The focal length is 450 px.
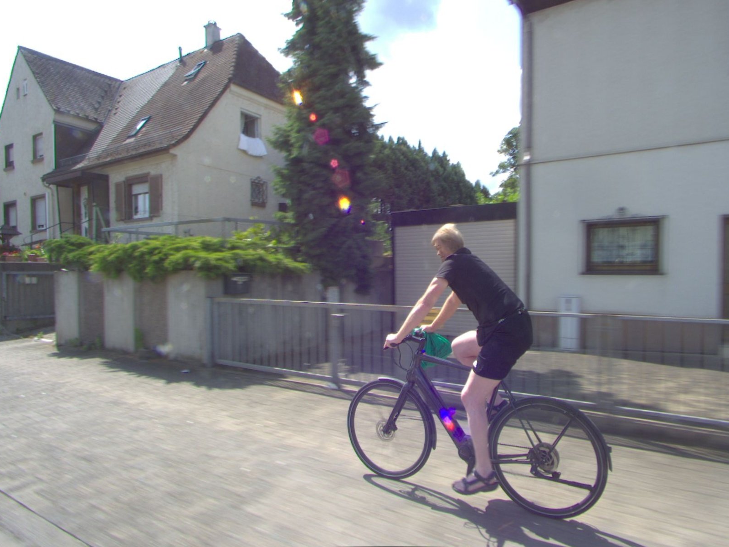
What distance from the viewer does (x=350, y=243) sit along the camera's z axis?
861 cm

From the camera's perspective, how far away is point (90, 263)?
9095 mm

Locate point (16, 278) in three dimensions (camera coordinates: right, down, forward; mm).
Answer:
(-8682, 135, 11674)

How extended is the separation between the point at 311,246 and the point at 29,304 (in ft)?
26.8

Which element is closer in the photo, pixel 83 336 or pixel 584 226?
pixel 584 226

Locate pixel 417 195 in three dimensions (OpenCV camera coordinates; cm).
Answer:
(218, -307, 1831)

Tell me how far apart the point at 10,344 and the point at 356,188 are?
786 cm

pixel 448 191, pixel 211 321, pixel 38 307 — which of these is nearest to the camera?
pixel 211 321

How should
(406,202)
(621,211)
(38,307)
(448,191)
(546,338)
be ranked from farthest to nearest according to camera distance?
(448,191)
(406,202)
(38,307)
(621,211)
(546,338)

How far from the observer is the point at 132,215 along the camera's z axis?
54.2 feet

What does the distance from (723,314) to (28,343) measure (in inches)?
512

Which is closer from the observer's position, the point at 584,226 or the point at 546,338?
the point at 546,338

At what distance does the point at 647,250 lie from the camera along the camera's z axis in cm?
741

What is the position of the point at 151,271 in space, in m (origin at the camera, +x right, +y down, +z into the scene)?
(-3.28, -0.03, 7.11)

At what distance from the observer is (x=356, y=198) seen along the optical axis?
8921 mm

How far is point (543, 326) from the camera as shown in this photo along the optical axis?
99.0 inches

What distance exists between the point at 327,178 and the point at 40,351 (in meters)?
6.19

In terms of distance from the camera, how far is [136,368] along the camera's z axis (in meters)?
6.94

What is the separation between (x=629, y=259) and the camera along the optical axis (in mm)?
7600

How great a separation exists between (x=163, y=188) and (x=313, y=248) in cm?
877

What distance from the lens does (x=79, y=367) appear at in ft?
23.3

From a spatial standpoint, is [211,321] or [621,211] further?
[621,211]

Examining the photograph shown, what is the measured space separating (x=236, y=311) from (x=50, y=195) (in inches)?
682
